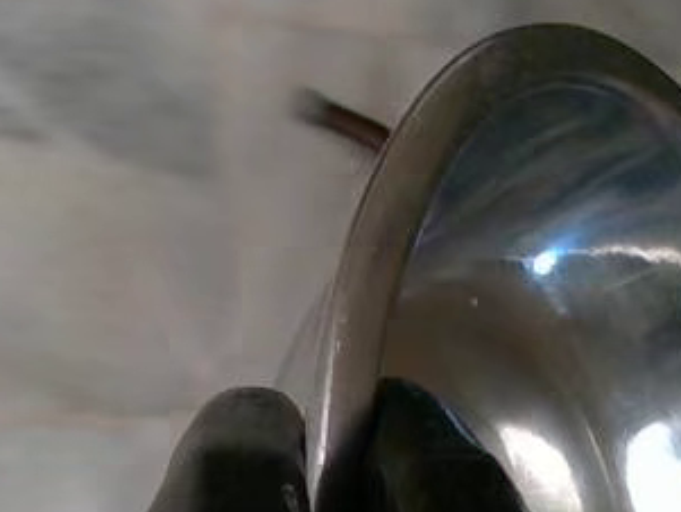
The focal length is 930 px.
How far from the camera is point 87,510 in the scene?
25.26 inches

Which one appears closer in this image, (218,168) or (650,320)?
(650,320)

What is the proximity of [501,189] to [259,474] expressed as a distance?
0.327 feet

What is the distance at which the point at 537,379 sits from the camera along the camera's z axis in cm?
18.6

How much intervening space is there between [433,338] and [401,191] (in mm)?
72

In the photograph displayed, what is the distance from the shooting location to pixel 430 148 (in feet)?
0.353

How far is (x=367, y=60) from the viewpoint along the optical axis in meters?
0.851

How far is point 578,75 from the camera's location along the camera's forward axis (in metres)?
0.148

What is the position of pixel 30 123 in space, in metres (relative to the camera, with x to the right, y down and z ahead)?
(-0.234, -0.100, 0.689)

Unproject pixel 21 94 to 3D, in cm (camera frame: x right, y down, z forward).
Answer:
(-24.2, -12.3, 69.3)

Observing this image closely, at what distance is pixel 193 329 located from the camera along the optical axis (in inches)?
28.08

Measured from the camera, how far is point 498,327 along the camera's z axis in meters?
0.179

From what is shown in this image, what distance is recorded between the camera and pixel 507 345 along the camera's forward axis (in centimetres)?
18.1

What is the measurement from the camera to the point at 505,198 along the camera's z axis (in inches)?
6.51

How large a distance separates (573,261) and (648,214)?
1.7cm

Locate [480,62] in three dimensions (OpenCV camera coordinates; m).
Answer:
(0.018, -0.025, 0.125)

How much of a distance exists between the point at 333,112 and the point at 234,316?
0.628ft

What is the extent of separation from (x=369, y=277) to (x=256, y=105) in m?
0.726

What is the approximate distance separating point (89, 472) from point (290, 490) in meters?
0.618
